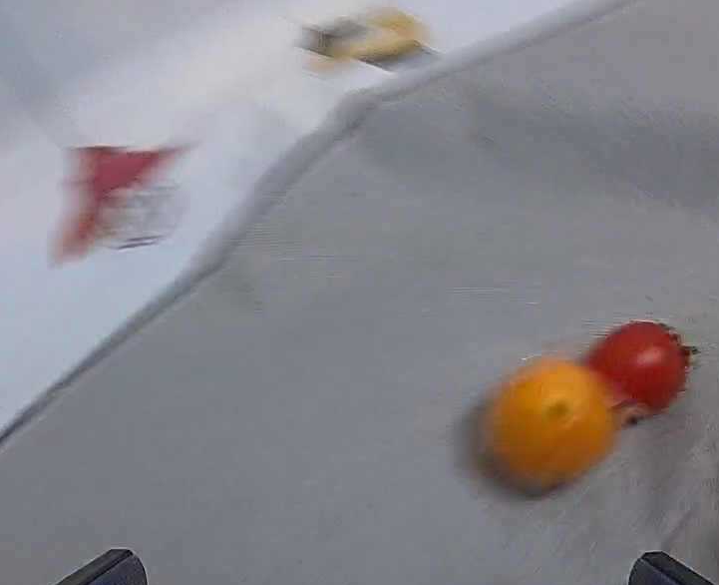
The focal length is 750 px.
The camera's distance to the point at (x=498, y=244) comes out to 26.6 centimetres.
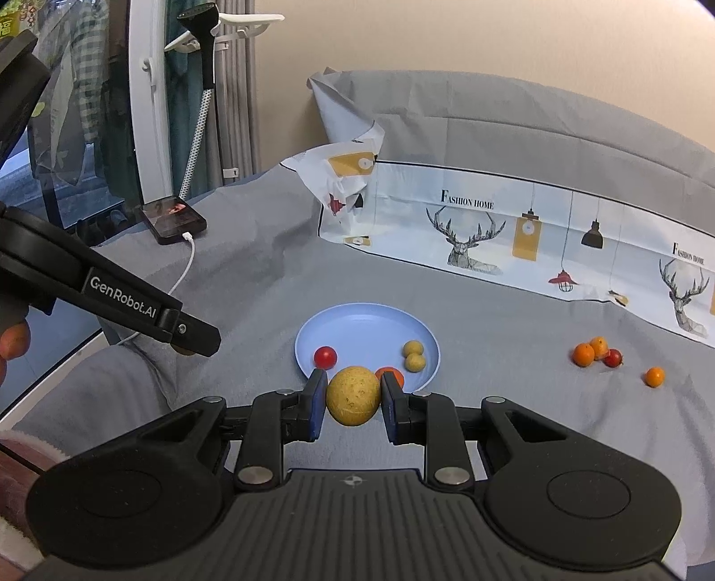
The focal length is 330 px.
The camera's distance to the point at (x=165, y=465) comes out to 5.4 centimetres.
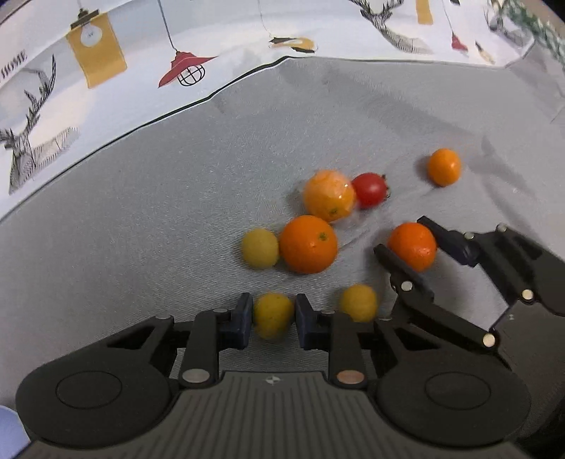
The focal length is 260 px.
The camera's distance to the point at (x=397, y=331) comes out to 8.3 centimetres.
